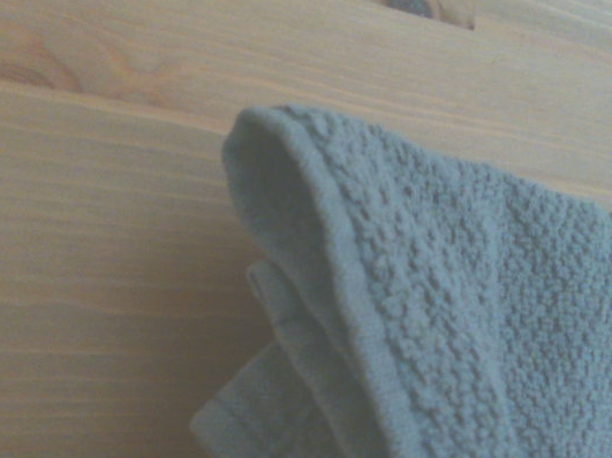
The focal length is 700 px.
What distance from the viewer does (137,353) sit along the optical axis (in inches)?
6.62

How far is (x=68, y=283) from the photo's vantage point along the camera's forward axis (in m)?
0.165

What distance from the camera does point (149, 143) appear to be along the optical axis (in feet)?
0.596

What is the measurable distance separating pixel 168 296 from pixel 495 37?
5.93 inches

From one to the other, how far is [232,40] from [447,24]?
0.266 ft

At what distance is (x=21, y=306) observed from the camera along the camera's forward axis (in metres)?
0.159

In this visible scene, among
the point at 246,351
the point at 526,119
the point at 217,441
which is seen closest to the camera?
the point at 217,441

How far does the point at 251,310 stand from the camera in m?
0.183

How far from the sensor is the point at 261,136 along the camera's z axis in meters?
0.142

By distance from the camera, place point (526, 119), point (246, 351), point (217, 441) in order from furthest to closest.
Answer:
point (526, 119) → point (246, 351) → point (217, 441)

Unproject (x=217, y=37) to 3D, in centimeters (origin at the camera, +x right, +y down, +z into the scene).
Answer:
(-2.5, -5.4, 19.8)

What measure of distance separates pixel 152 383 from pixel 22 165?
0.197 feet

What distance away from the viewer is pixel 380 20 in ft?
0.743

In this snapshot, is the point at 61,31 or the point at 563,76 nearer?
the point at 61,31

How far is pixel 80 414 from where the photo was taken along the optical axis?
0.159 meters

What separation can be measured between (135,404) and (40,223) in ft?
0.157

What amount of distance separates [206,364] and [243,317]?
0.62 inches

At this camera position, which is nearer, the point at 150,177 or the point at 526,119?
the point at 150,177

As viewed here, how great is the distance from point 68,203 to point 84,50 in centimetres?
4.1

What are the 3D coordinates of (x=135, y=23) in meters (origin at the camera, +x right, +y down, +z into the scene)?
(-0.045, -0.054, 0.187)

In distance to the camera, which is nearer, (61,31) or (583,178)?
(61,31)

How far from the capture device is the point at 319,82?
210 millimetres

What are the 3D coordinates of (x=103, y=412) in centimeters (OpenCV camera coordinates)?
(-4.7, 4.3, 16.1)
